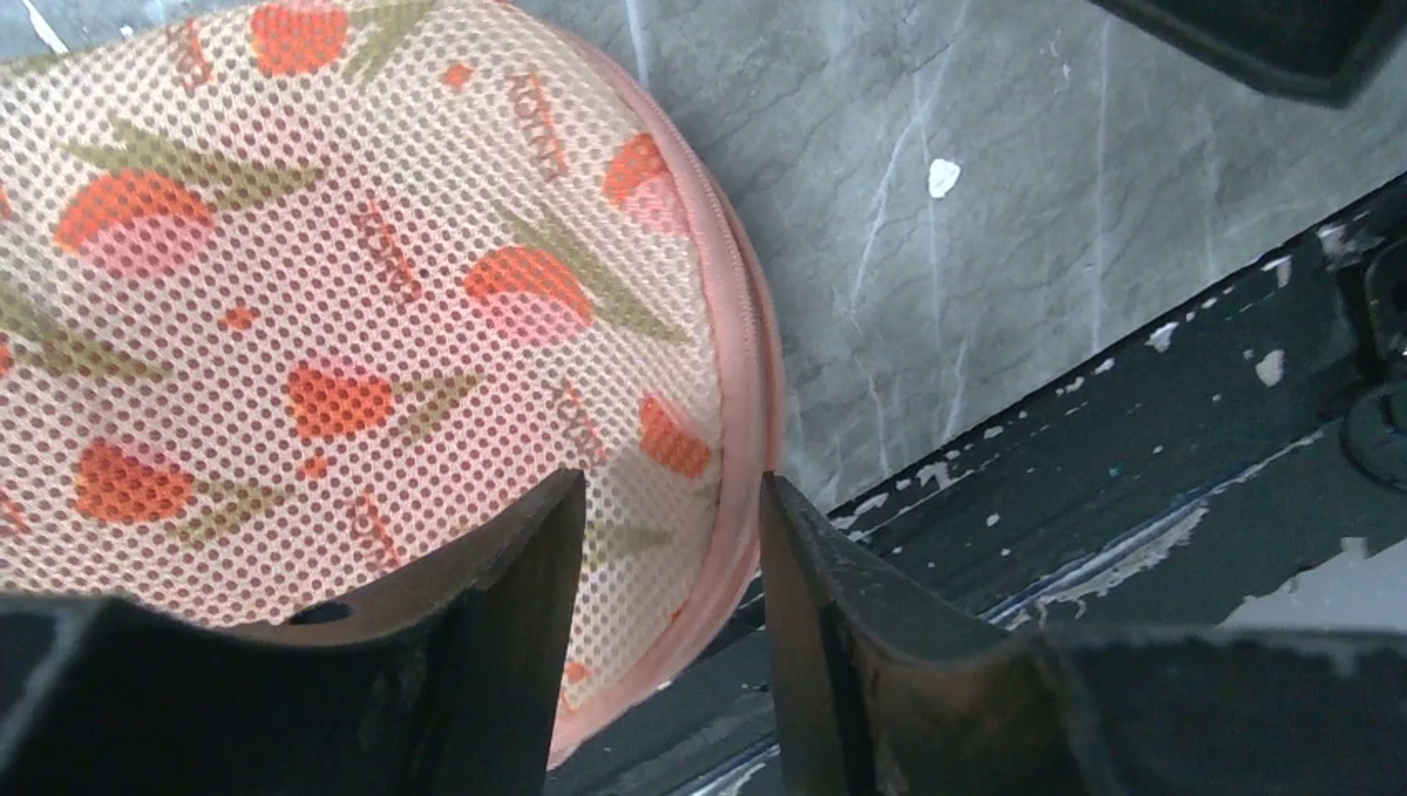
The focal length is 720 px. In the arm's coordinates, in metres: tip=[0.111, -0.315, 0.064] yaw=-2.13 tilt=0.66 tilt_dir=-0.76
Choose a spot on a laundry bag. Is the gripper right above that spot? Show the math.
Laundry bag: at (384, 291)
Going straight down, the gripper lands at: (662, 455)
Offset right in the image ≈ -0.060 m
Offset up in the image ≈ 0.038 m
Image right, in the arm's axes = (cos(yaw), sin(yaw)) = (cos(-2.13), sin(-2.13)) = (-0.531, -0.848)
Image up, in the arm's axes = (-sin(yaw), cos(yaw)) = (0.848, -0.531)
Move = offset right * image right + offset up * image up = -0.060 * (-0.531, -0.848) + 0.038 * (0.848, -0.531) = (0.064, 0.031) m
New position = tip + move = (0.111, -0.315) + (0.064, 0.031) = (0.175, -0.284) m
Distance to move = sqrt(0.064^2 + 0.031^2) = 0.071 m
Lined up (within 0.02 m)? 0.071 >= 0.02, so no
